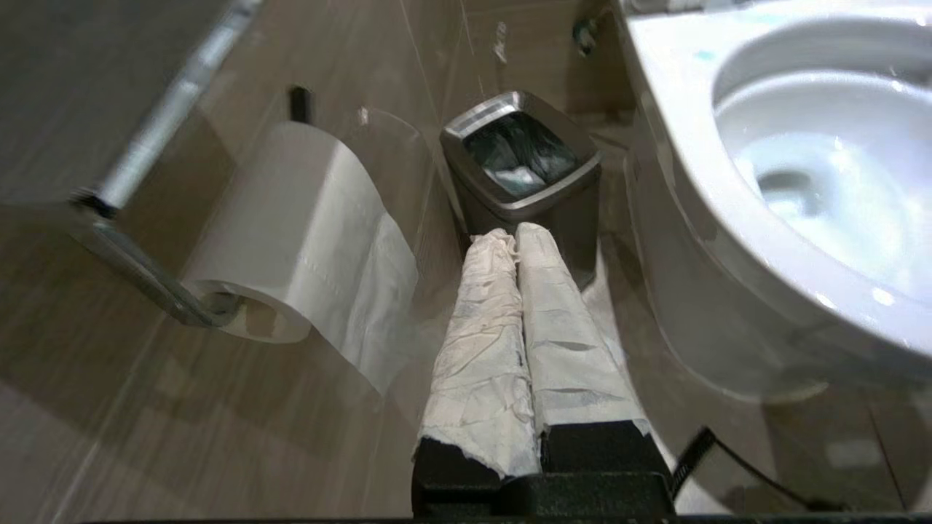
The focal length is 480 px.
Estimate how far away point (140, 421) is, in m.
0.246
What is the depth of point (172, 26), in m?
0.157
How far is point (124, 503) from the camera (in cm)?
23.7
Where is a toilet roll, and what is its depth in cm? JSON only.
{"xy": [306, 225], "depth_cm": 23.6}
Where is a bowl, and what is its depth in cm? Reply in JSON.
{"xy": [670, 95], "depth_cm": 50.8}
